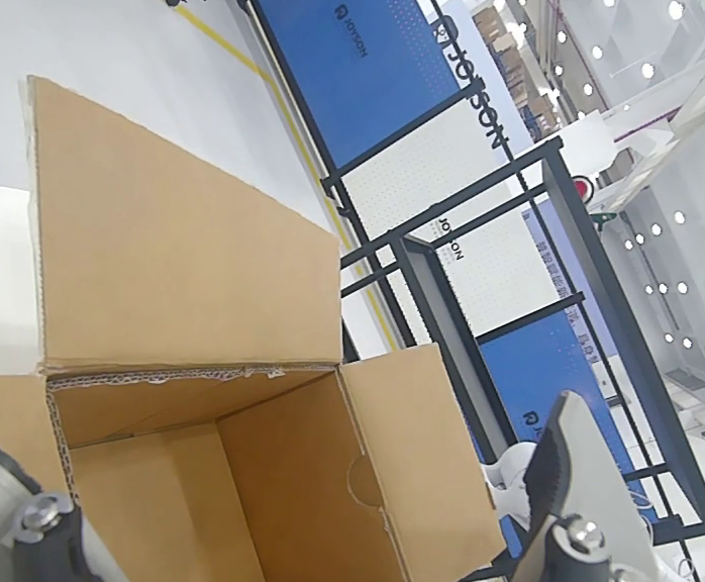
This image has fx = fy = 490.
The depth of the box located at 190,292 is 0.27 m.
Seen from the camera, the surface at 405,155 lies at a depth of 3.42 m.
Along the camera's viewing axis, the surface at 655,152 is 4.96 m out.
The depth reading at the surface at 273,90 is 3.47 m.
